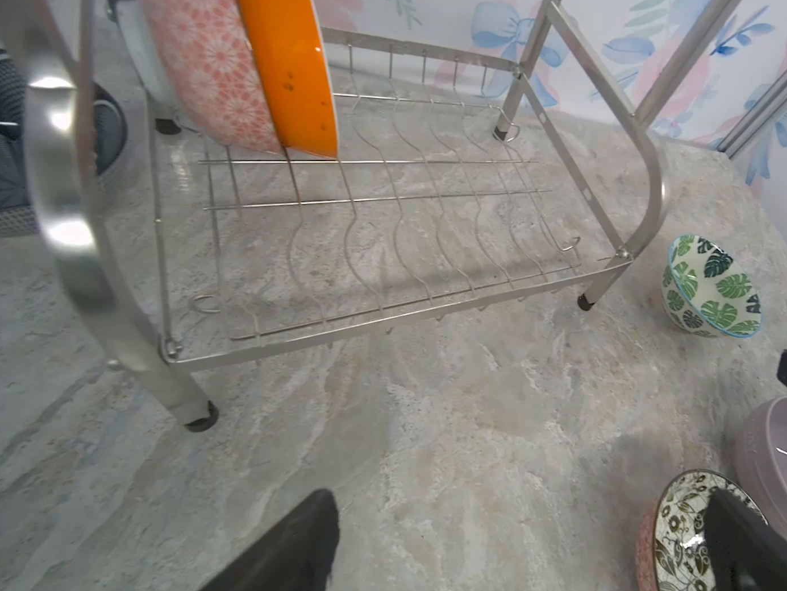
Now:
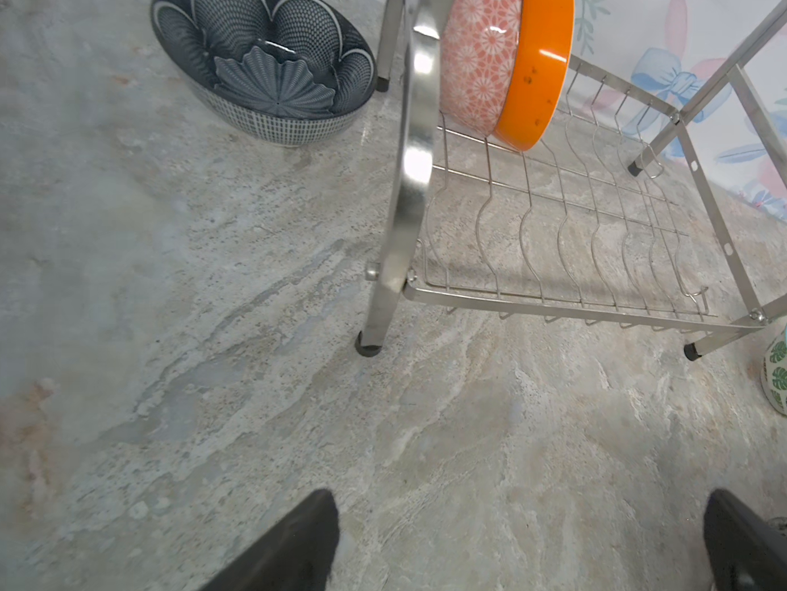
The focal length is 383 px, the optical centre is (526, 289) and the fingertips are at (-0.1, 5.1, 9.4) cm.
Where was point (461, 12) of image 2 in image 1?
[172, 34]
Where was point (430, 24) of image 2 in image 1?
[55, 73]
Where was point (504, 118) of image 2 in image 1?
[285, 133]
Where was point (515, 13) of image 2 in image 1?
[235, 19]
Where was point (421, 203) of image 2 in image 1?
[92, 274]
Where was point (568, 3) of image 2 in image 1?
out of view
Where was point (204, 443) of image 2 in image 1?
out of view
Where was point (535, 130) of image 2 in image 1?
[327, 136]
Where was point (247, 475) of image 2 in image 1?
out of view
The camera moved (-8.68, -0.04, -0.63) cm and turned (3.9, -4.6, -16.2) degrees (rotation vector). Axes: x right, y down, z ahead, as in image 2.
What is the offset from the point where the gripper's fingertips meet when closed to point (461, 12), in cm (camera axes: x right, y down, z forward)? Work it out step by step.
In image 1: (172, 34)
Lens distortion: small
Corrected for the turn = (172, 34) rotated by (-3.9, 4.6, 16.2) degrees = (310, 9)
Shift in x = 310 - 461 = -151 px
Pixels from centre = 310 - 526 = -216 px
Depth = (focal length * move right - pixels from centre * move ahead) / shift = (383 * (-8.68) - (-216) * (-0.63)) / (-151) = (-3324.44 - 136.08) / (-151) = -3460.52 / (-151) = 22.9 cm
Right of the camera ≈ -3.9 cm
Down from the camera ≈ -15.5 cm
Offset = (right, down, depth) - fingertips = (-3.9, -15.5, 22.9) - (-0.1, 5.1, 9.4) = (-3.8, -20.6, 13.5) cm
Between the fingers? no
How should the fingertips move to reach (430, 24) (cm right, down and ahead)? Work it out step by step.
In image 1: (55, 73)
Lens distortion: small
Corrected for the turn = (55, 73) rotated by (-3.9, 4.6, 16.2) degrees = (206, 19)
Shift in x = 206 - 430 = -224 px
Pixels from centre = 206 - 526 = -320 px
Depth = (focal length * move right - pixels from centre * move ahead) / shift = (383 * (-8.68) - (-320) * (-0.63)) / (-224) = (-3324.44 - 201.6) / (-224) = -3526.04 / (-224) = 15.7 cm
Right of the camera ≈ -3.9 cm
Down from the camera ≈ -10.2 cm
Offset = (right, down, depth) - fingertips = (-3.9, -10.2, 15.7) - (-0.1, 5.1, 9.4) = (-3.8, -15.3, 6.3) cm
Between the fingers? no
